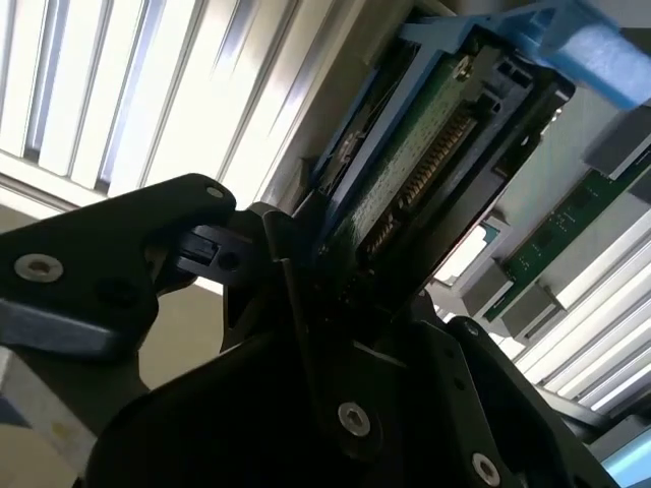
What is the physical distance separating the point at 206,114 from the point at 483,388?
0.625ft

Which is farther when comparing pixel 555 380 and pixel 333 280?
pixel 555 380

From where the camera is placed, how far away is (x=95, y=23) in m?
0.197

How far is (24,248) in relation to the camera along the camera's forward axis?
69mm

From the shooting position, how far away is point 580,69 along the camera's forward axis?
0.053 metres

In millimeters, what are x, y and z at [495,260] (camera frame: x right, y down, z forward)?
(109, 12, 253)

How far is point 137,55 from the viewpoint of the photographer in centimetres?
20.4

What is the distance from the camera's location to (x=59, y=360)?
64 mm

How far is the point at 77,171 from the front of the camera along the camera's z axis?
0.239 meters

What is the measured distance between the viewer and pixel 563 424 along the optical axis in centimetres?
9.1

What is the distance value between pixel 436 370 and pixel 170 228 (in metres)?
0.068

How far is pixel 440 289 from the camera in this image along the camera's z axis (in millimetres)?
264

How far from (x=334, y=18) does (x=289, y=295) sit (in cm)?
15.7

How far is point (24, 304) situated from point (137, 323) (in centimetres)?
1.6

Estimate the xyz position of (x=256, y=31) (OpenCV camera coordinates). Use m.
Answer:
(-0.033, -0.104, 0.197)

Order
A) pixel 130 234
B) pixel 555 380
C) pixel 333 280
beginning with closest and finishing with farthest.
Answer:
pixel 130 234
pixel 333 280
pixel 555 380

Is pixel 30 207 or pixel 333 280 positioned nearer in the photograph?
pixel 333 280

